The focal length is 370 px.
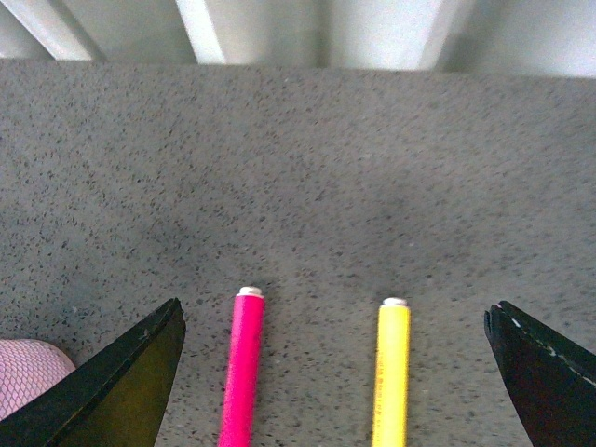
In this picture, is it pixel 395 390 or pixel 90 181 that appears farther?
pixel 90 181

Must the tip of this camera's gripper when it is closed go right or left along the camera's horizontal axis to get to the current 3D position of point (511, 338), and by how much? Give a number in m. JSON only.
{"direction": "right", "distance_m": 0.043}

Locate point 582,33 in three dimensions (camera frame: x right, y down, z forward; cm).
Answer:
(19.3, -13.2, 25.0)

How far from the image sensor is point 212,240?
23.0 centimetres

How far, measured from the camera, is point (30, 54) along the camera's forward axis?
0.301 meters

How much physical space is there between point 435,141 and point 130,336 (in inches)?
8.91

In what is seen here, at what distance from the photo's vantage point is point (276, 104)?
0.265 meters

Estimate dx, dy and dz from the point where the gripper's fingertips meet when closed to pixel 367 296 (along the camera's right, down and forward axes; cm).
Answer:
(3.2, 1.7, 11.2)

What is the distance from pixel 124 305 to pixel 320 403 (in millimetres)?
126

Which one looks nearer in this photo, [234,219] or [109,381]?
[109,381]

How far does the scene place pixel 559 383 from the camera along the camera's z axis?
0.243 feet

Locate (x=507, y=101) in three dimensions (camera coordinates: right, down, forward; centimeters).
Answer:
(14.6, -8.8, 25.7)

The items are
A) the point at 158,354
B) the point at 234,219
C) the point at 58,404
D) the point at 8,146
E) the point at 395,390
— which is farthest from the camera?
the point at 8,146

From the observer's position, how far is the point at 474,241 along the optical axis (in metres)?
0.222

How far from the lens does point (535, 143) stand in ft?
0.800

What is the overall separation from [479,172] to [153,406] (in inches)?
8.97

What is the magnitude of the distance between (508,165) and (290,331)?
6.91 inches

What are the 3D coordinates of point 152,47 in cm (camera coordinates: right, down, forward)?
(-12.5, -15.5, 31.6)

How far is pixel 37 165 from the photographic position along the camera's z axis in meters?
0.258

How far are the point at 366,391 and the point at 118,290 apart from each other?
154 mm

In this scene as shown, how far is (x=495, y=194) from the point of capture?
23.2cm

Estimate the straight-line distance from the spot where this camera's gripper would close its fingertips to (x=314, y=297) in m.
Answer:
0.115

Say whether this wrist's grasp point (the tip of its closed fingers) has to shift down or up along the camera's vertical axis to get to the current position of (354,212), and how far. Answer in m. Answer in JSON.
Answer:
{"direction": "up", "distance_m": 0.032}

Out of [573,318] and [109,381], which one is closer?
[109,381]

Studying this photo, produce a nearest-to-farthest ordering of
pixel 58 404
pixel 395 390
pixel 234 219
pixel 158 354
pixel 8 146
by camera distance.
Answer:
pixel 58 404
pixel 158 354
pixel 395 390
pixel 234 219
pixel 8 146

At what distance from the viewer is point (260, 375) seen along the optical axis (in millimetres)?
201

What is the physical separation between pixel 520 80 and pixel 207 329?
0.271m
